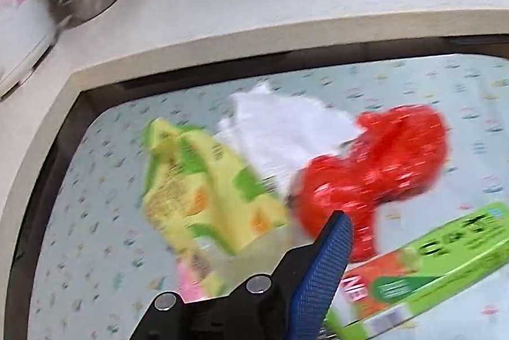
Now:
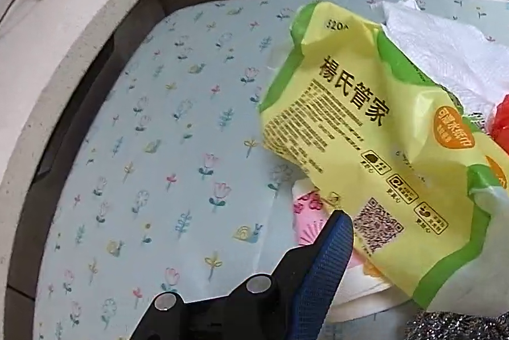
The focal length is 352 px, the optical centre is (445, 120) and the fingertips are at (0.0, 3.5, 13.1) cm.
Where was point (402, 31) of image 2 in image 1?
[244, 118]
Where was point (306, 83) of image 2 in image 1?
[163, 174]
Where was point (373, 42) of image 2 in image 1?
[189, 142]
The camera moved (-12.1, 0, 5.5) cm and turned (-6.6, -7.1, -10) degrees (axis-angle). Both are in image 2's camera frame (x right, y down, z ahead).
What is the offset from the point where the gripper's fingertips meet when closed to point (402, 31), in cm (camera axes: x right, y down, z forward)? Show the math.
Same point in image 1: (244, 118)
Lens distortion: too large to triangulate
Depth by eye: about 27.6 cm
Right of the camera: about -3.5 cm
Down from the camera: about -7.1 cm
Offset = (right, down, depth) - fingertips = (-3.5, -7.1, 27.6) - (0.0, 3.5, 13.1) = (-3.5, -10.6, 14.5) cm
Between the fingers? no
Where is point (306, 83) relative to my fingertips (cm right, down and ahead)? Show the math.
Same point in image 1: (163, 174)
Lens distortion: too large to triangulate
Depth by eye: about 18.0 cm
Right of the camera: about -7.5 cm
Down from the camera: about -2.0 cm
Offset = (right, down, depth) - fingertips = (-7.5, -2.0, 18.0) - (0.0, 3.5, 13.1) = (-7.5, -5.5, 4.9) cm
Between the fingers? no
